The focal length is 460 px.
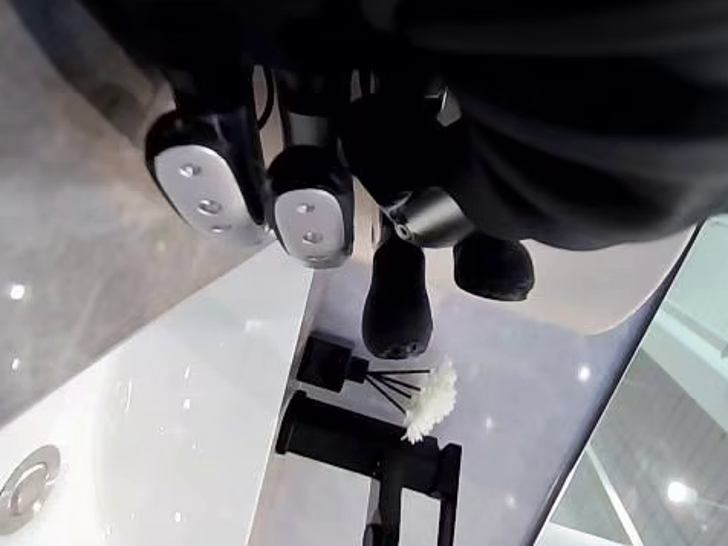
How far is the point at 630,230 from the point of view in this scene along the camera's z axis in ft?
0.195

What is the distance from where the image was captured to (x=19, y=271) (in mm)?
95

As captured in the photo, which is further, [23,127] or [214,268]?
[214,268]

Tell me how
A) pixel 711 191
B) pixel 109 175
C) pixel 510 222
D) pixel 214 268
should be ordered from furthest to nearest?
1. pixel 214 268
2. pixel 109 175
3. pixel 510 222
4. pixel 711 191

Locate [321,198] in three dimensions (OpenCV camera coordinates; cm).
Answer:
(-0.8, -1.5, 9.2)

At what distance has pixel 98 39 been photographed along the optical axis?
0.285 ft

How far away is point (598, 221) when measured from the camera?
60mm

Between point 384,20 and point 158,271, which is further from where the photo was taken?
point 158,271

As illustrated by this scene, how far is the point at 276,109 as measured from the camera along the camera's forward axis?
12.3cm

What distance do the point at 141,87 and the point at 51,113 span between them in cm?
1.9

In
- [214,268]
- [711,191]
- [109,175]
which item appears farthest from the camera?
[214,268]

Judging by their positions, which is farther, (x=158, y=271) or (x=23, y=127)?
(x=158, y=271)

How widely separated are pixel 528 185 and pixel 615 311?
0.141 metres

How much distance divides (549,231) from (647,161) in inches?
0.75

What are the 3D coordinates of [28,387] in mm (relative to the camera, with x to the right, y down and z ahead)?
(-78, 27, 108)

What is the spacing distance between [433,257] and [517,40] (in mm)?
98

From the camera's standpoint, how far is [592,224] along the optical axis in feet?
0.200

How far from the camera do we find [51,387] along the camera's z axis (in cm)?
11.7

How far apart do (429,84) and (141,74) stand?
0.060 metres

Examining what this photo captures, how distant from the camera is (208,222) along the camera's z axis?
0.369ft

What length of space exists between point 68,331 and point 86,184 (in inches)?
1.49

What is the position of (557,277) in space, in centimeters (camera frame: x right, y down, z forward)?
(7.0, 0.2, 16.5)

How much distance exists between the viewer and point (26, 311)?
10.0cm
